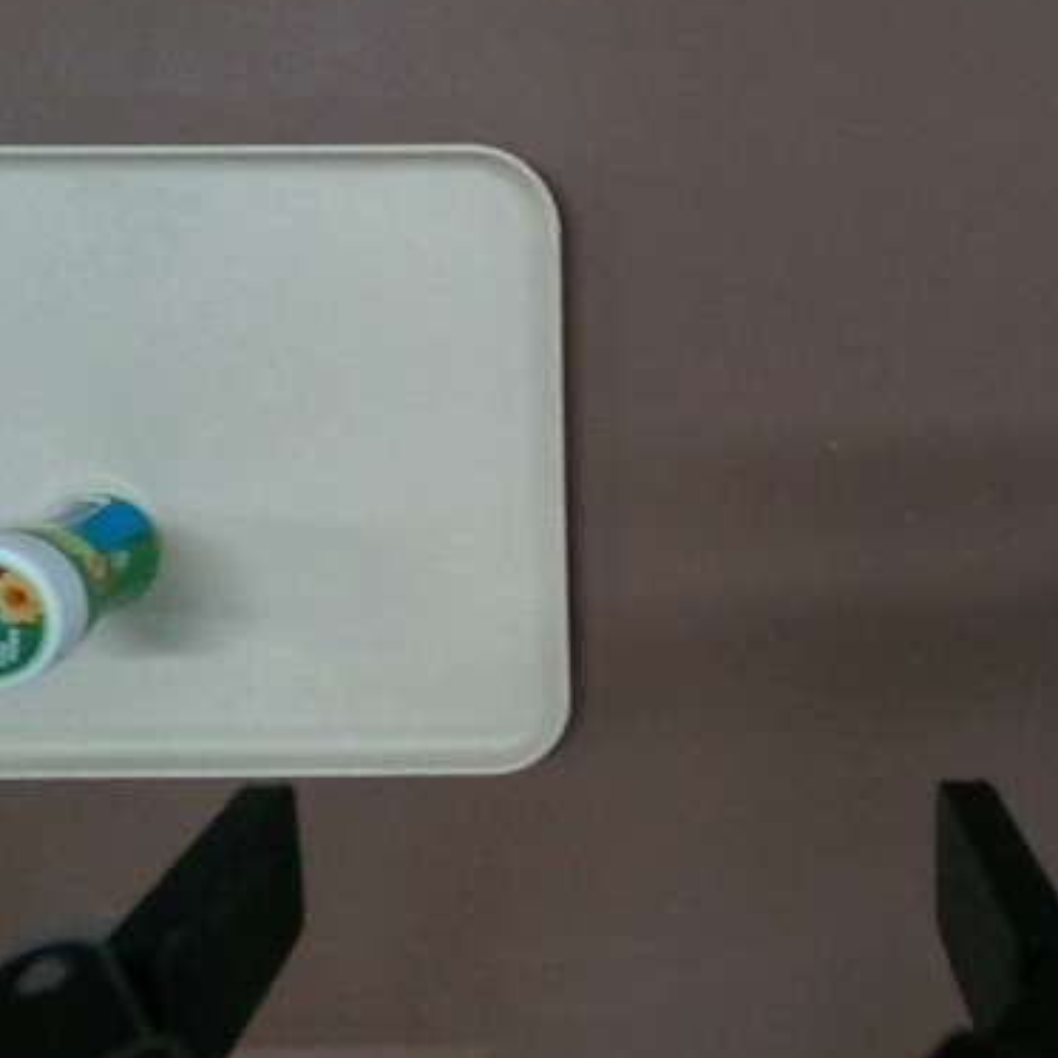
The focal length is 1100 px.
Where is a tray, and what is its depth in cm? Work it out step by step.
Location: (336, 355)
Edges: (171, 148), (171, 775)
Size in the image = 775 - 148 = 627 px
Actual size ≈ 27.2 cm
Depth = focal length · actual size / size in the image = 1100 · 27.2 / 627 = 47.7 cm
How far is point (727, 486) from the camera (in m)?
0.47
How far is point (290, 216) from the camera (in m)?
0.44
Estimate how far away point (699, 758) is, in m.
0.49
